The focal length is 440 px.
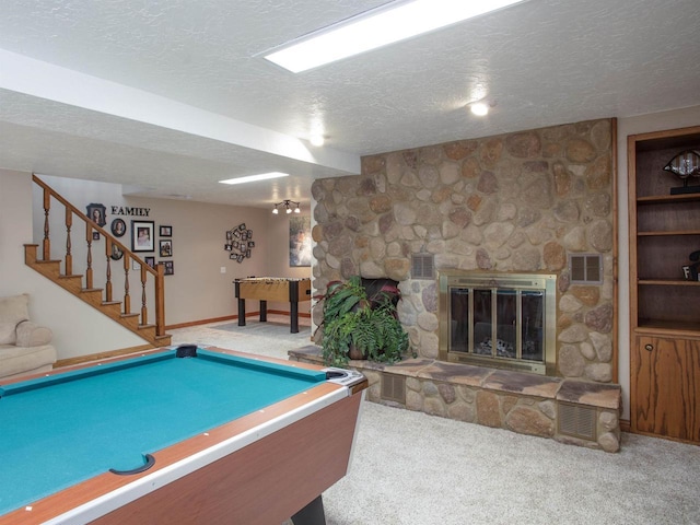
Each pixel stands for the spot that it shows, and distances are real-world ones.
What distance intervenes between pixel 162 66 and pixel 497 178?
2.80 metres

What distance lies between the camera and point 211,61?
2.30 m

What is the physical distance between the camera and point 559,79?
8.54ft

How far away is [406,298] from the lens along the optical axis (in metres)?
4.47

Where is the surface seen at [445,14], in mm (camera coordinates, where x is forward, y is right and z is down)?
(1881, 411, -1063)

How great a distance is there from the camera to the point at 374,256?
15.3 ft

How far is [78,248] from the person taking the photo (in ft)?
21.0

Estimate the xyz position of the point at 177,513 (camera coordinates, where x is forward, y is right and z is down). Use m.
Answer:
(1.17, -0.46, 0.67)

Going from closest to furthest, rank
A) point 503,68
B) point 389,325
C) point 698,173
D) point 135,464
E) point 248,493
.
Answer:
point 135,464 < point 248,493 < point 503,68 < point 698,173 < point 389,325

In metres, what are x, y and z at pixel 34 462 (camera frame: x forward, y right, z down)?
(1.24, -0.90, 0.57)

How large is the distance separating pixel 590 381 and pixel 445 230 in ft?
5.74

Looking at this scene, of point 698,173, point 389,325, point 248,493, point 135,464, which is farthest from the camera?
point 389,325

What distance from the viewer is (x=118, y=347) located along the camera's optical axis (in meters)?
5.88

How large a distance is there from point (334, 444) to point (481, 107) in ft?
7.82

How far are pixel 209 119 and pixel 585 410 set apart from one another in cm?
334

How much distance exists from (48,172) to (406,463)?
501 cm

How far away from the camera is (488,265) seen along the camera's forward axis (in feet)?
13.0

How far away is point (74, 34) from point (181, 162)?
2548 mm

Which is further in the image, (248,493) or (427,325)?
(427,325)

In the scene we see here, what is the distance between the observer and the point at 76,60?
2.27 m

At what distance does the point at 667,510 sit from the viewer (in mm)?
2305

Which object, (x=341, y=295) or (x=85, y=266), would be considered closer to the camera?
(x=341, y=295)

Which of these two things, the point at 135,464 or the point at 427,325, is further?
the point at 427,325
